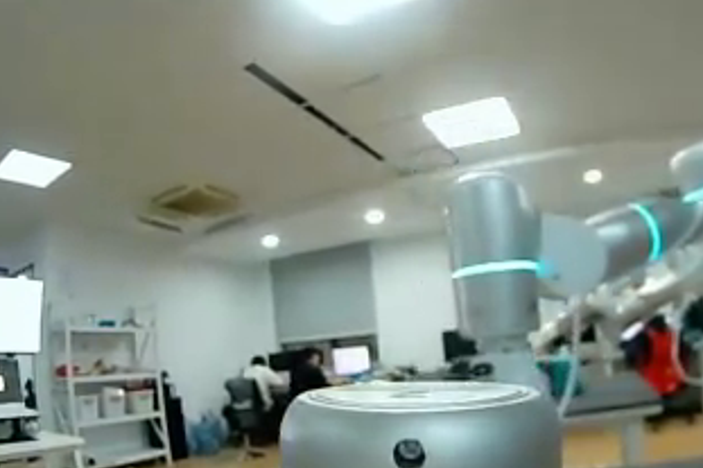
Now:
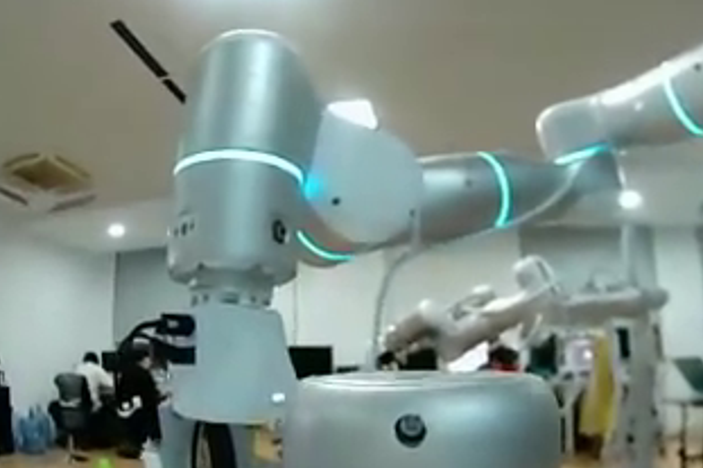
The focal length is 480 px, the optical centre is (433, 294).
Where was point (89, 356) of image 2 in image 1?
[256, 359]
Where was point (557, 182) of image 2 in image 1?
[691, 217]
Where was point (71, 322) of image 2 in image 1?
[234, 329]
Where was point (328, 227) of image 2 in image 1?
[554, 290]
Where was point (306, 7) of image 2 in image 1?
[429, 25]
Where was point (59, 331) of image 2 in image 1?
[224, 339]
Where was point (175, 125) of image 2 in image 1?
[320, 143]
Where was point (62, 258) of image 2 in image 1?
[219, 273]
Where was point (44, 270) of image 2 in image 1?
[203, 286]
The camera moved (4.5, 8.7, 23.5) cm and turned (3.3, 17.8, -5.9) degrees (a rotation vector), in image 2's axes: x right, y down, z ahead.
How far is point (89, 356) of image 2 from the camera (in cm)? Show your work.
In image 1: (256, 359)
Lens distortion: too large to triangulate
Depth by eye ≈ 456.0 cm
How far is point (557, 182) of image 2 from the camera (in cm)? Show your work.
In image 1: (691, 217)
Lens distortion: too large to triangulate
Depth by eye ≈ 58.6 cm
